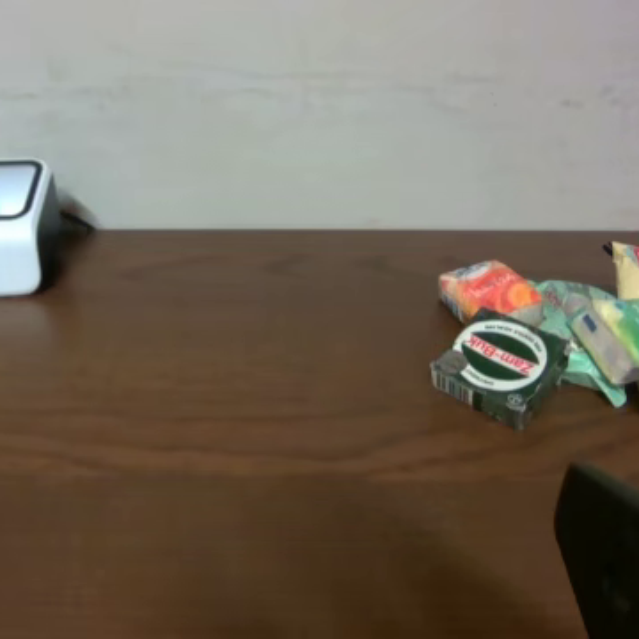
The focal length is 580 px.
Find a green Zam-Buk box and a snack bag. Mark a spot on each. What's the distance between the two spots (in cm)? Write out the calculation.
Green Zam-Buk box: at (499, 370), depth ≈ 35.7 cm
Snack bag: at (483, 284), depth ≈ 43.9 cm
Offset in the image plane ≈ 6.2 cm
Depth offset = 43.9 − 35.7 = 8.2 cm
Total distance = √(offset in the image plane² + depth offset²) = √(6.2² + 8.2²) = 10.3 cm
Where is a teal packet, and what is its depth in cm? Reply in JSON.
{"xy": [567, 295], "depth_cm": 42.6}
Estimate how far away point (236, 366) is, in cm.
40.9
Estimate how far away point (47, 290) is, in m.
0.510
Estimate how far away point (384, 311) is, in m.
0.470
